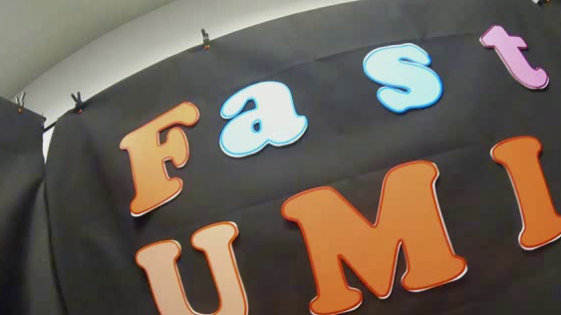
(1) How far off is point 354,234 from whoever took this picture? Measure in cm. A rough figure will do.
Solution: 77 centimeters from the camera.
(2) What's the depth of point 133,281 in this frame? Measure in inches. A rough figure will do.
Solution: Depth: 34 inches.
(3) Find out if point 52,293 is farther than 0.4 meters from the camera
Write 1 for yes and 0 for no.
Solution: 1
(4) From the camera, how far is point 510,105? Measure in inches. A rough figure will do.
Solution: Depth: 33 inches.
